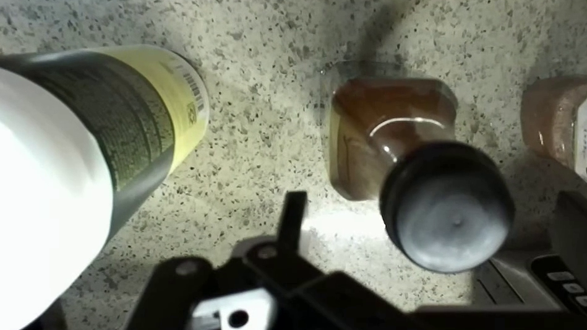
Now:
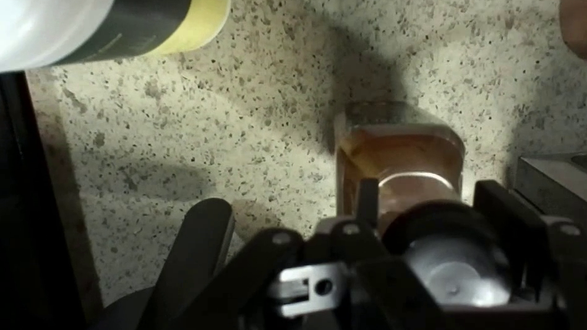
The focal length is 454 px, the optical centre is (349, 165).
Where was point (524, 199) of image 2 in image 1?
[489, 297]
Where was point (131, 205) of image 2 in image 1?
[111, 303]
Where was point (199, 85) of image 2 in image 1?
[178, 190]
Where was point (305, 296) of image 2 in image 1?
on the gripper
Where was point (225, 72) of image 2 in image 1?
[203, 178]
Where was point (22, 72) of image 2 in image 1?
hidden
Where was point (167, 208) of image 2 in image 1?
hidden
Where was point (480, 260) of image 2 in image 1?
moved
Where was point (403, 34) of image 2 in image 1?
hidden
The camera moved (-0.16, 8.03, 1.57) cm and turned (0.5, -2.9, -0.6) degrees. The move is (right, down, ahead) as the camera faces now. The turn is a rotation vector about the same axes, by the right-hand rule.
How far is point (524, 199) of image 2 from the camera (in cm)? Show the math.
In image 1: (489, 297)
Lens distortion: small
With the camera's turn undone = (489, 297) rotated by (-0.5, 2.9, 0.6) degrees = (514, 305)
Shift in y = 305 − 199 = 106 px
Pixels from centre = 305 − 165 = 140 px
Depth = (focal length × move down − pixels from centre × move ahead) ÷ shift = (454 × 8.03 − 140 × 1.57) ÷ 106 = (3645.62 − 219.8) ÷ 106 = 3425.82 ÷ 106 = 32.3 cm
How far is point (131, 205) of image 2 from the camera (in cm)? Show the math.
In image 1: (111, 303)
Lens distortion: small
With the camera's turn undone = (111, 303) rotated by (-0.5, 2.9, 0.6) degrees = (138, 302)
Shift in y = 302 − 205 = 97 px
Pixels from centre = 302 − 165 = 137 px
Depth = (focal length × move down − pixels from centre × move ahead) ÷ shift = (454 × 8.03 − 137 × 1.57) ÷ 97 = (3645.62 − 215.09) ÷ 97 = 3430.53 ÷ 97 = 35.4 cm
